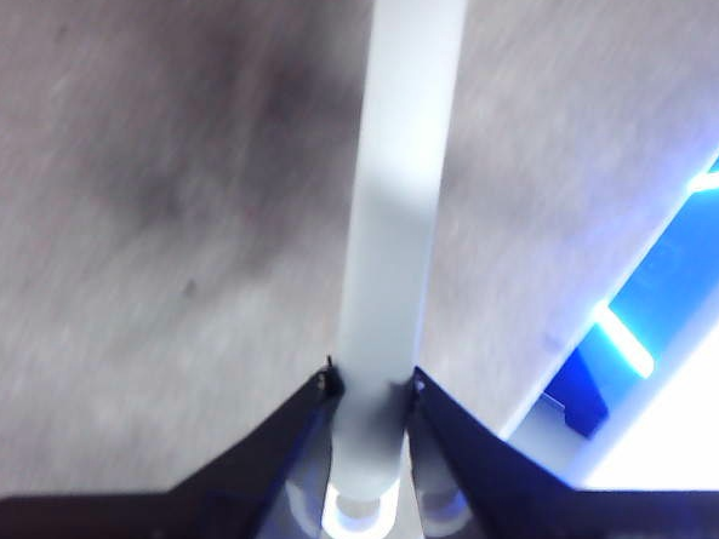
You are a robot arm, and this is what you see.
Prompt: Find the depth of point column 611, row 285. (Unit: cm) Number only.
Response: 22.2

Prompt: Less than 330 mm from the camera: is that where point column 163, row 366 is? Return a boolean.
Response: true

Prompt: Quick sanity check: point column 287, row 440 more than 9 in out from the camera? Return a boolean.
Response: false

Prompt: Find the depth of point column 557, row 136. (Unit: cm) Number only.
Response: 21.6

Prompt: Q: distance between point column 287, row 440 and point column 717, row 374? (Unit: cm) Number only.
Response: 21.2

